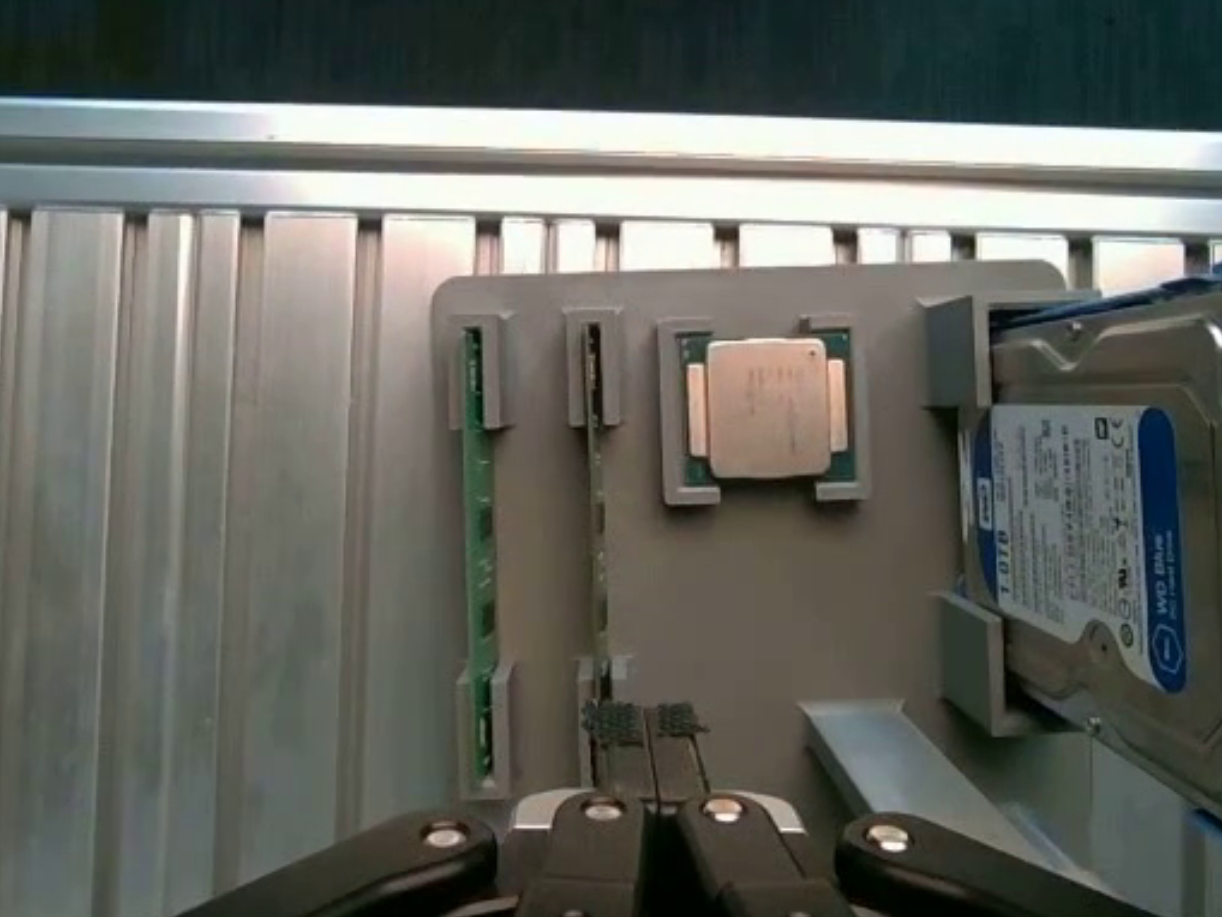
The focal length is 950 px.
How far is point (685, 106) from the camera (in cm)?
118.2
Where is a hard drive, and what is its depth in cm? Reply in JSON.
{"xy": [1167, 555], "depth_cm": 19.2}
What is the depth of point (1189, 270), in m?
0.321
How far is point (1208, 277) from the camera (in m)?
0.183
